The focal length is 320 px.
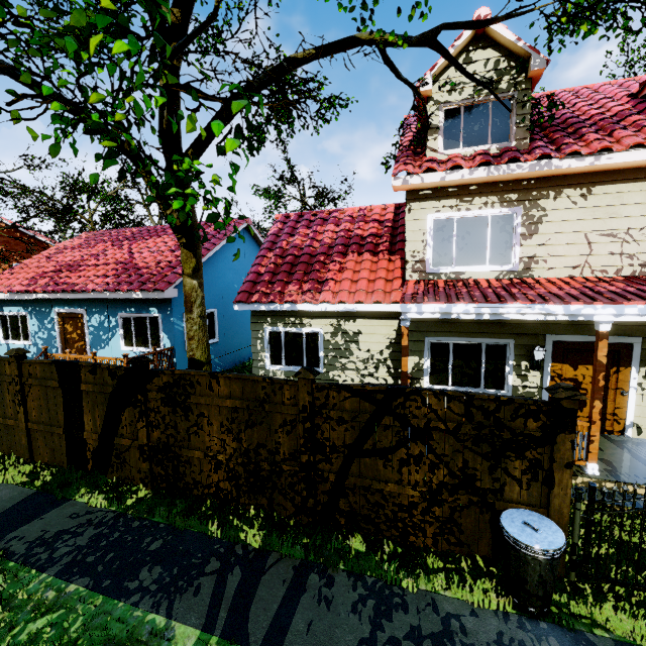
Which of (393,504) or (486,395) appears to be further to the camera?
(393,504)

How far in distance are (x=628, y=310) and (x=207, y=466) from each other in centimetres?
757

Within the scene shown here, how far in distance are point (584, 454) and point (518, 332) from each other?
2.73 meters

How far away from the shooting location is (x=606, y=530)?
4.91 metres

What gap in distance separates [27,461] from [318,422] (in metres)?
7.07

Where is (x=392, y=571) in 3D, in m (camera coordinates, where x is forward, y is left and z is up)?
(4.35, -0.93, -3.35)

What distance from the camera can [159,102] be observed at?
2.52 meters

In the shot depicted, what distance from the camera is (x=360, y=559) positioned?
448cm

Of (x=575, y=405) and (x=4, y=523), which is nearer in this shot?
(x=575, y=405)

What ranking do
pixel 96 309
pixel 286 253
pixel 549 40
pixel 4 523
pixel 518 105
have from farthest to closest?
1. pixel 96 309
2. pixel 286 253
3. pixel 518 105
4. pixel 549 40
5. pixel 4 523

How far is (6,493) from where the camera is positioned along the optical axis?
20.8ft

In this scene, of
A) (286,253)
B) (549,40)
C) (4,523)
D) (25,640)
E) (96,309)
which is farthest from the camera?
(96,309)

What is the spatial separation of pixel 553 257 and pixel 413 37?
527 cm

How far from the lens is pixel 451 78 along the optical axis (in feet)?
24.0

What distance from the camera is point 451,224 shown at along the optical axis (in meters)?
7.74

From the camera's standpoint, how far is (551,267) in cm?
720

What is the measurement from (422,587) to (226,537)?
117 inches

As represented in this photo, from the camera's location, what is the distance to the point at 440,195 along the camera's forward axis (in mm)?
7684

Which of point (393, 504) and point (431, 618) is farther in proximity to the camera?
point (393, 504)

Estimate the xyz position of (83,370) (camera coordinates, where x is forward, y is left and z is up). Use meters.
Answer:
(6.46, 4.80, -0.96)

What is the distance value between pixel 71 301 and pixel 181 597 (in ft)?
41.5

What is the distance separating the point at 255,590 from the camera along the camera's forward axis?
13.8 ft

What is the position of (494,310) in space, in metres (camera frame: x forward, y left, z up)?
(5.82, -3.08, 0.23)
